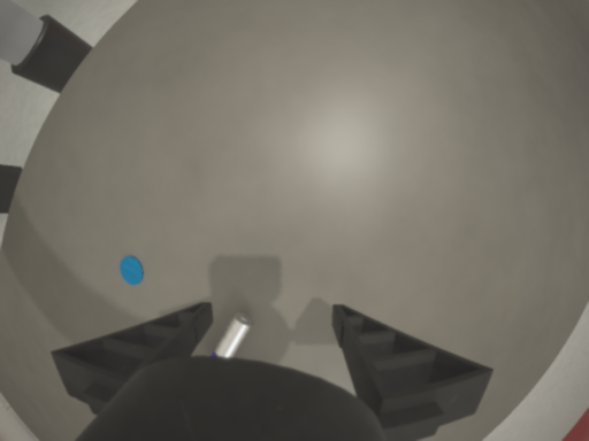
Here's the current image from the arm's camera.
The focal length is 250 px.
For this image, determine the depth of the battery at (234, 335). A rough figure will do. 14cm
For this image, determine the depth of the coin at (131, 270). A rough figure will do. 16cm
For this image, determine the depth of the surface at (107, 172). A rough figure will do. 15cm
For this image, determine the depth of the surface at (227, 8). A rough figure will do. 15cm
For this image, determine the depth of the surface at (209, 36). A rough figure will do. 15cm
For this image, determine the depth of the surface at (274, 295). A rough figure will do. 16cm
